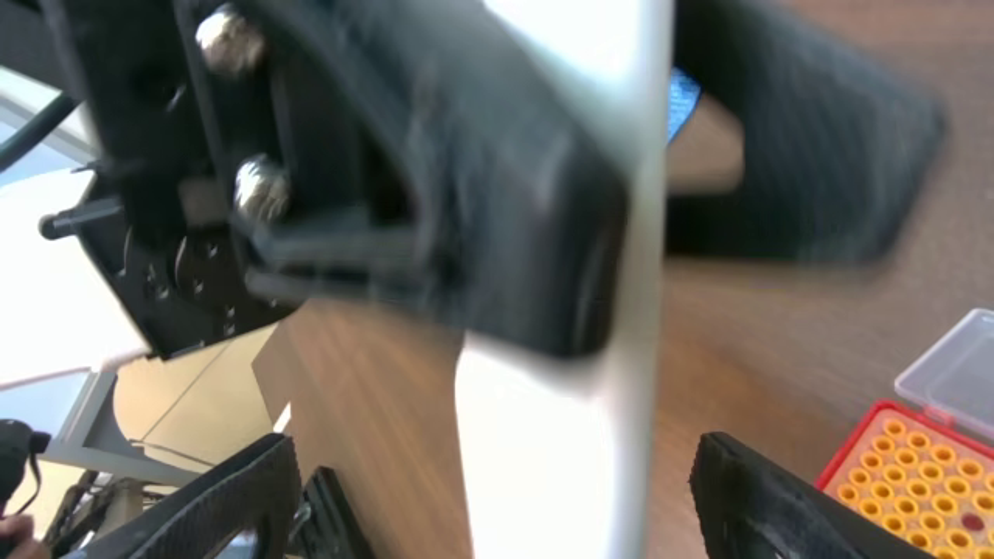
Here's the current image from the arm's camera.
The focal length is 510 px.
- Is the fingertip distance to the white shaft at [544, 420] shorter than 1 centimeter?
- Nope
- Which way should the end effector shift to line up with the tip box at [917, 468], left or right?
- Right
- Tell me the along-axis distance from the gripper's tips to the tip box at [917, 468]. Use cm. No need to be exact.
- 9 centimeters
